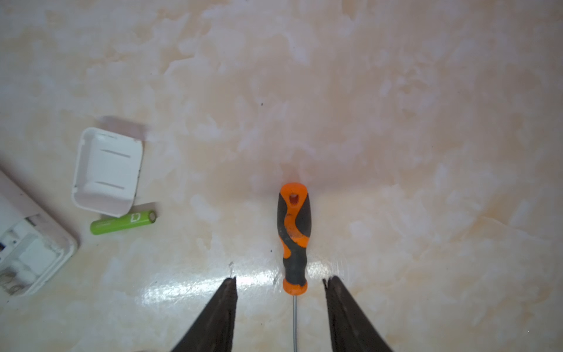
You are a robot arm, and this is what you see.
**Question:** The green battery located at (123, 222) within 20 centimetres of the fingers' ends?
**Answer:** yes

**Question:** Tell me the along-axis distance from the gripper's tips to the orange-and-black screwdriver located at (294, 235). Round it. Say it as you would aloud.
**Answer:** four centimetres

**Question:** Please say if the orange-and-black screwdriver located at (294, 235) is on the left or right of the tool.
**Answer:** right

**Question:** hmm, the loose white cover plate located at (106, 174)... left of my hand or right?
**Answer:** left

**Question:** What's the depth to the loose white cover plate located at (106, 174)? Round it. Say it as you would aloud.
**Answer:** fourteen centimetres

